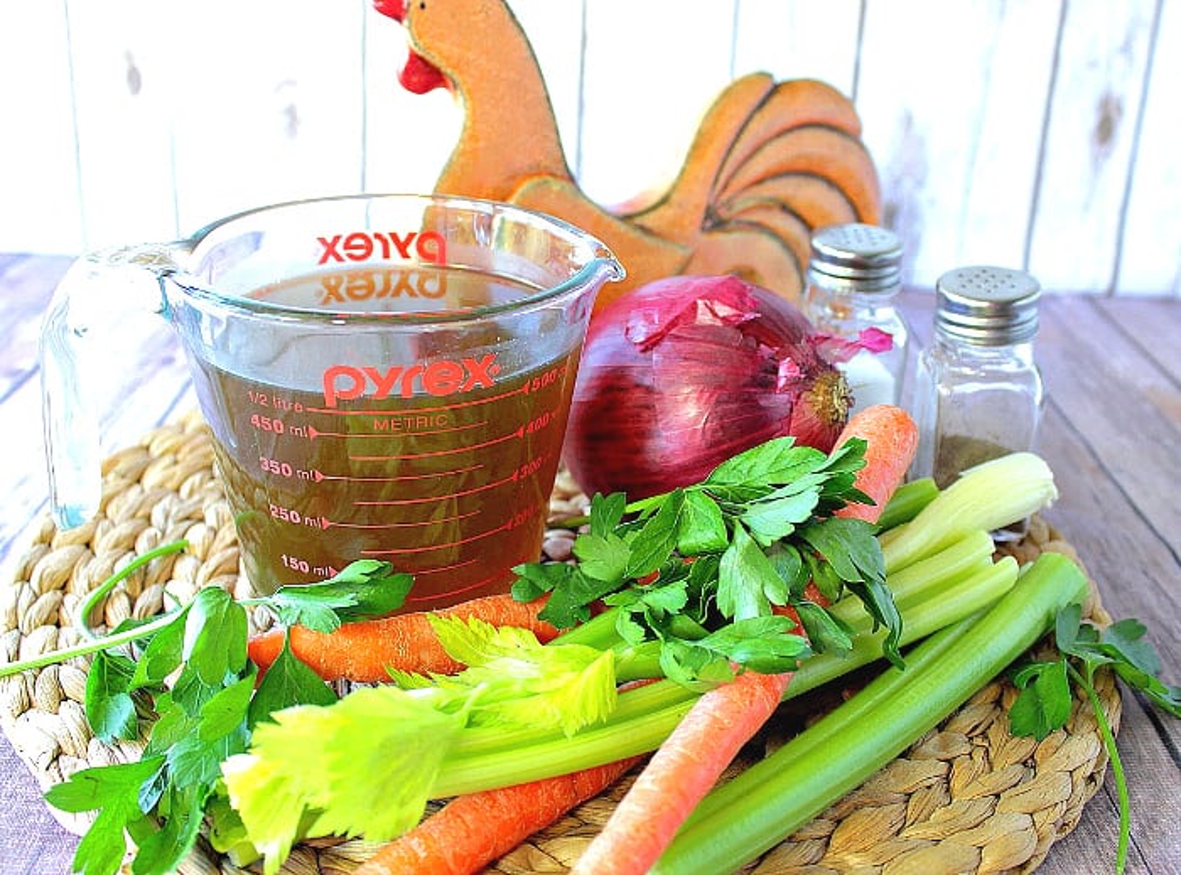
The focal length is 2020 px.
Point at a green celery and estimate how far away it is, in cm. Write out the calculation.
Pixel: (675, 700)
Endpoints: (432, 791), (1014, 579)
Span in the image = sqrt((1014 - 432)^2 + (791 - 579)^2) = 619 px
True span ≈ 15.8 cm
Depth = focal length * true span / span in the image = 2020 * 15.8 / 619 = 51.6 cm
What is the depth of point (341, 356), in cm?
53.5
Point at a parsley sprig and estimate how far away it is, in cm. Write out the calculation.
Pixel: (729, 562)
Endpoints: (517, 595), (874, 538)
Span in the image = sqrt((874 - 517)^2 + (595 - 538)^2) = 362 px
True span ≈ 9.4 cm
Depth = focal length * true span / span in the image = 2020 * 9.4 / 362 = 52.5 cm
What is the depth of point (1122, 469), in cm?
76.1
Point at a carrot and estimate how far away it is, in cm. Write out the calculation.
Pixel: (390, 641)
Endpoints: (255, 661), (549, 624)
Span in the image = sqrt((549 - 255)^2 + (661 - 624)^2) = 296 px
True span ≈ 8.1 cm
Depth = focal length * true span / span in the image = 2020 * 8.1 / 296 = 55.3 cm
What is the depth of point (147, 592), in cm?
61.7
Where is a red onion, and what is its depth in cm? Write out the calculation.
Pixel: (699, 385)
Endpoints: (571, 422), (888, 338)
Span in the image = sqrt((888 - 571)^2 + (422 - 338)^2) = 328 px
True span ≈ 10.1 cm
Depth = focal length * true span / span in the image = 2020 * 10.1 / 328 = 62.2 cm
